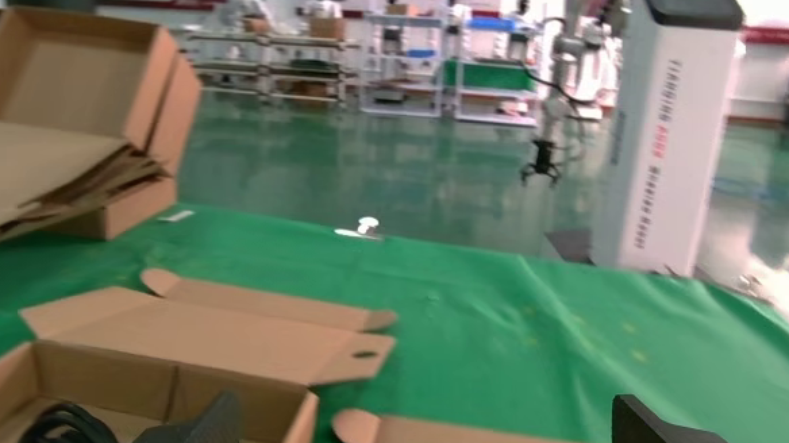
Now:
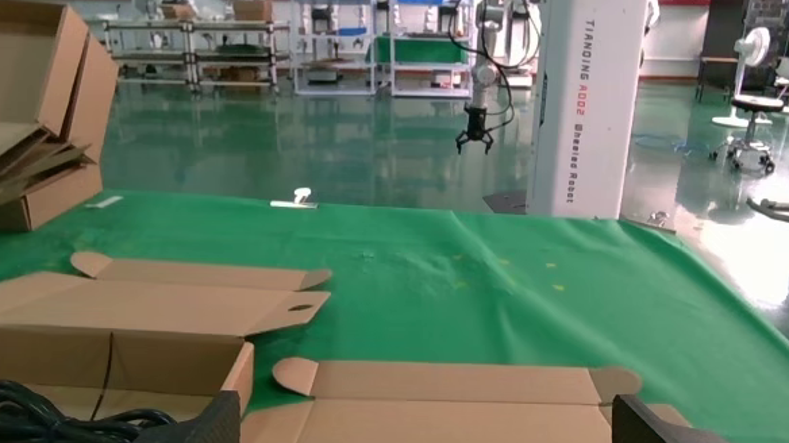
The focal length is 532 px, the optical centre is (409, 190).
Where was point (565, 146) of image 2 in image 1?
[638, 188]
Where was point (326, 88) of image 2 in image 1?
[391, 107]
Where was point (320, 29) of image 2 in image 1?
[390, 49]
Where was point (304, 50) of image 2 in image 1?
[372, 69]
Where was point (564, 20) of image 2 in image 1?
[647, 58]
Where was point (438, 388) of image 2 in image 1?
out of view
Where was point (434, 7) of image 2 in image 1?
[504, 33]
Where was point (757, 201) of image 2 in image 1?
out of view
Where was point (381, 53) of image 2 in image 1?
[448, 76]
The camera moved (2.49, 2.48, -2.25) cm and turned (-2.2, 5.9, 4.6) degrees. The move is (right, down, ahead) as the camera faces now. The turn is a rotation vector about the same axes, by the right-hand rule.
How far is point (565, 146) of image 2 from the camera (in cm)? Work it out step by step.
Same point in image 1: (638, 188)
Lens distortion: small
With the camera's turn undone = (638, 188) rotated by (2.2, -5.9, -4.6) degrees = (574, 152)
Parallax in x = 574 - 565 = 9 px, too small to triangulate
Estimated depth ≈ 161.6 cm
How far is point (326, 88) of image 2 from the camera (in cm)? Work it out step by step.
Same point in image 1: (391, 107)
Lens distortion: small
With the camera's turn undone = (391, 107) rotated by (2.2, -5.9, -4.6) degrees = (328, 89)
Parallax in x = 328 - 326 = 2 px, too small to triangulate
Estimated depth ≈ 578.9 cm
